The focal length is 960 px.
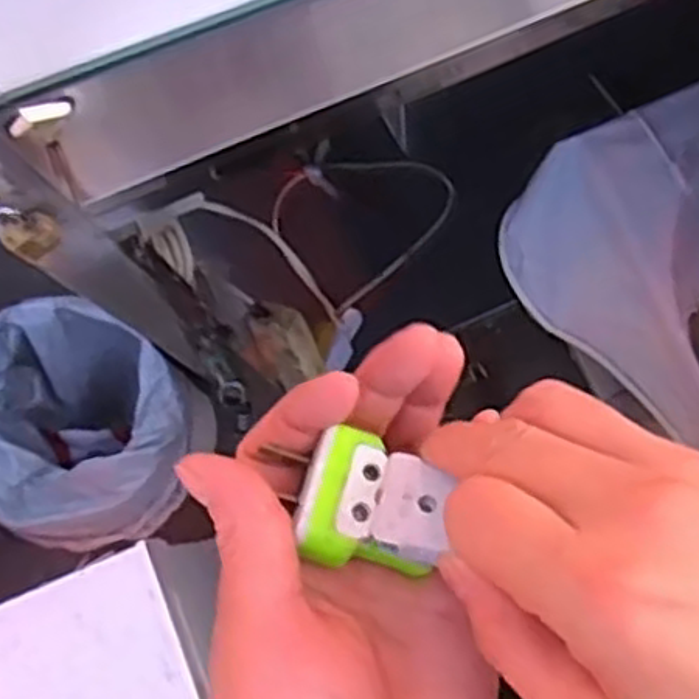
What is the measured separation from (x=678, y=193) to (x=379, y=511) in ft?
1.59

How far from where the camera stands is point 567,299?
77.8 centimetres

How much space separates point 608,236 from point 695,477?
518 mm

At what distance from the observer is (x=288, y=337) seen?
106.9cm

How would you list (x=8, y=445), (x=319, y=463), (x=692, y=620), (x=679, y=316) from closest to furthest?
(x=692, y=620) → (x=319, y=463) → (x=679, y=316) → (x=8, y=445)

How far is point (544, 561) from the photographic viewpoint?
8.84 inches

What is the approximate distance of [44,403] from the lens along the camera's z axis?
1.30 metres

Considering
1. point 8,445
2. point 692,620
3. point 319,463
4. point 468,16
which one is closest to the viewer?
point 692,620

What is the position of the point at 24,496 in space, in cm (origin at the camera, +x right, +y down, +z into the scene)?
(-37.9, 17.0, 118.0)

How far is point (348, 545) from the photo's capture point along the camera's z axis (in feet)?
0.92

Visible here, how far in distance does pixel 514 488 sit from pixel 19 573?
1381mm

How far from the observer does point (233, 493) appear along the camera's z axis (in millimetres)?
281

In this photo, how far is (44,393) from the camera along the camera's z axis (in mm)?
1298

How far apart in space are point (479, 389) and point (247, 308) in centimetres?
53.4

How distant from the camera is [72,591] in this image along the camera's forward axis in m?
0.79

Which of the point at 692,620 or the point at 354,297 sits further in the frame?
the point at 354,297

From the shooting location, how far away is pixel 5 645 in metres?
0.79

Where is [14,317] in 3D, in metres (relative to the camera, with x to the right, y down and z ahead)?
(-0.401, -0.040, 1.196)

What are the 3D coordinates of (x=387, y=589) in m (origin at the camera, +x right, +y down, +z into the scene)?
(0.012, 0.072, 0.295)

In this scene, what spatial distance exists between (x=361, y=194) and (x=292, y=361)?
30.0cm

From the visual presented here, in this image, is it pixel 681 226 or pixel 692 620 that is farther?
pixel 681 226

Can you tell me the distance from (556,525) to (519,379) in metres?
1.22
